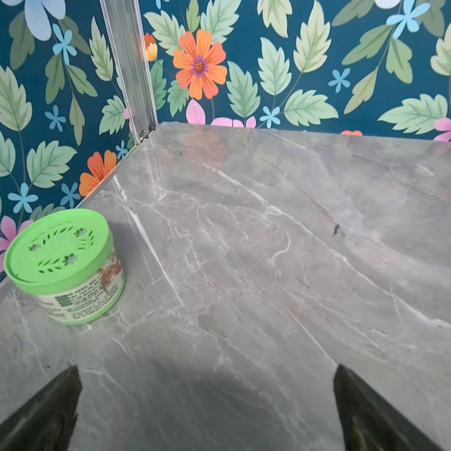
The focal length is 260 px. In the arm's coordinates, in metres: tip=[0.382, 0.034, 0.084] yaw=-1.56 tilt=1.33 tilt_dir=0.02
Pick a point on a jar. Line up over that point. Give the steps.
Jar: at (60, 258)
Spot straight below the gripper: (217, 440)
Gap right in the picture ≈ -0.103 m
Gap up in the picture ≈ 0.085 m
Picture right, in the arm's axes = (cos(yaw), sin(yaw)) = (cos(-1.56), sin(-1.56)) = (0.011, -1.000)
Picture up, in the arm's axes = (-sin(yaw), cos(yaw)) = (1.000, 0.011)
Move = gap right × picture right + gap up × picture up = -0.103 × (0.011, -1.000) + 0.085 × (1.000, 0.011) = (0.084, 0.104) m
Goal = tip + move = (0.382, 0.034) + (0.084, 0.104) = (0.466, 0.138) m
Length of the move = √(0.084² + 0.104²) = 0.134 m
Lined up before the move (within 0.02 m)? 0.134 ≥ 0.02, so no
